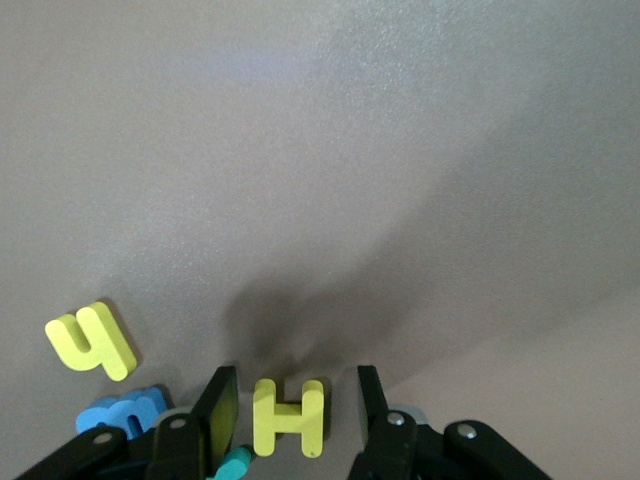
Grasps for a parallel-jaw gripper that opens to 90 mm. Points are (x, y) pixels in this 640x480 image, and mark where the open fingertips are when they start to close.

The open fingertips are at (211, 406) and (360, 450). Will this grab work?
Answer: Yes

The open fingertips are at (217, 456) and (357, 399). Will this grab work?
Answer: No

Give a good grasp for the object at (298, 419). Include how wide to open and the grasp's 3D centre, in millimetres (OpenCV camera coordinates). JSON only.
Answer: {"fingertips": [[231, 414], [348, 415]], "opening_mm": 50, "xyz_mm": [-14, 75, 166]}

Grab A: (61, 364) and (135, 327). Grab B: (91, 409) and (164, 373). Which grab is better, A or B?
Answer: A

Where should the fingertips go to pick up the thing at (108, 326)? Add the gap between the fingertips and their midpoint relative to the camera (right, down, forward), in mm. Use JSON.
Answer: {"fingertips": [[49, 363], [143, 324]], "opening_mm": 46, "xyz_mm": [-95, 43, 161]}

